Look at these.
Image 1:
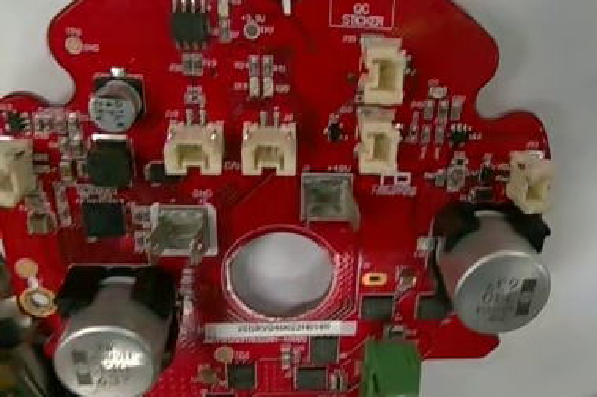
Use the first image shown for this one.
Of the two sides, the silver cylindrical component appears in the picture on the right.
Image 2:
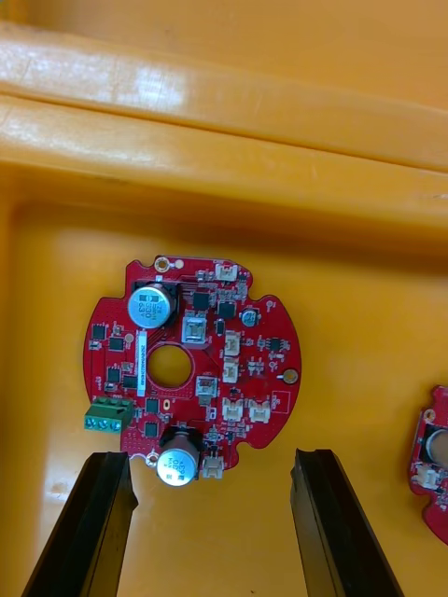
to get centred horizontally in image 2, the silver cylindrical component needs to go right.
